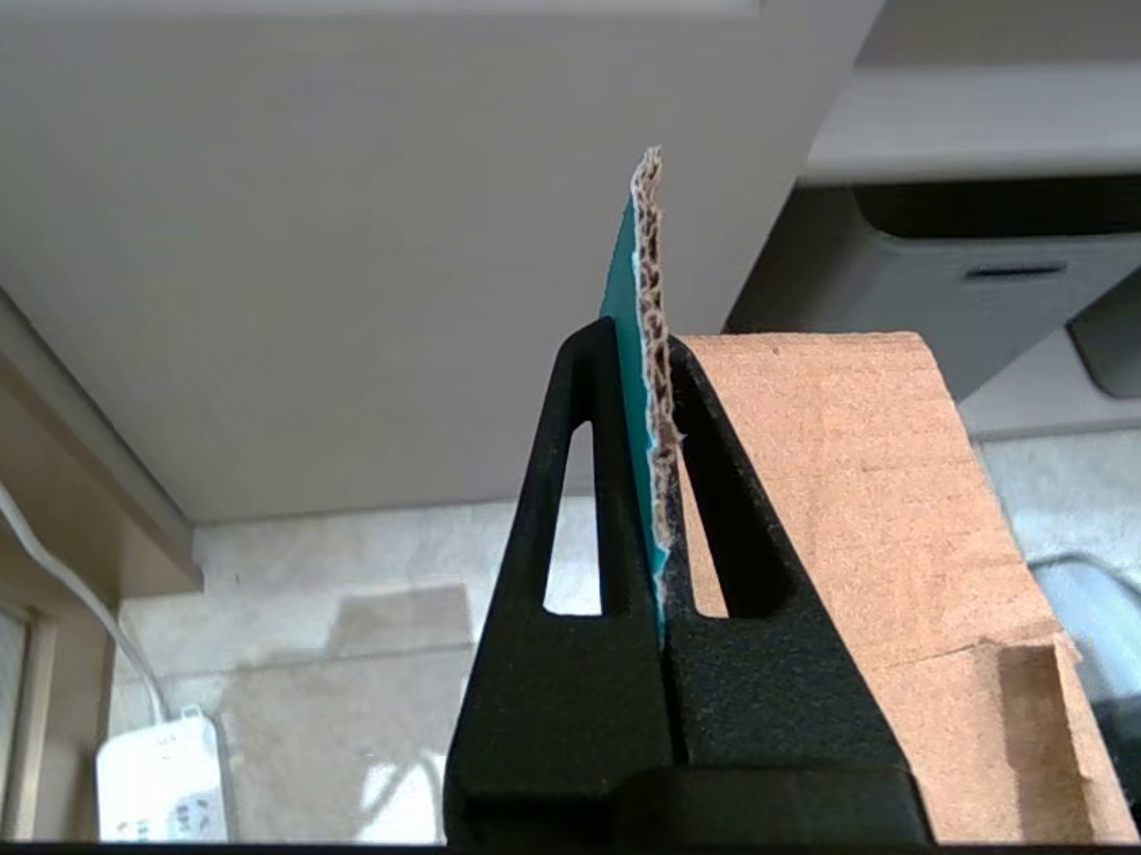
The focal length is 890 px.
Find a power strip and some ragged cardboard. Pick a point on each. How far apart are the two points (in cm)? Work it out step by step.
Power strip: at (159, 760), depth ≈ 68.3 cm
Ragged cardboard: at (845, 420), depth ≈ 14.2 cm
Gap across the image ≈ 45.0 cm
Depth gap = 68.3 − 14.2 = 54.1 cm
Straight-line distance = √(gap across the image² + depth gap²) = √(45.0² + 54.1²) = 70.4 cm
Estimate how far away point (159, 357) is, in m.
0.522
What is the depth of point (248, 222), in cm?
42.2
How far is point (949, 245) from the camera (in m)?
0.596
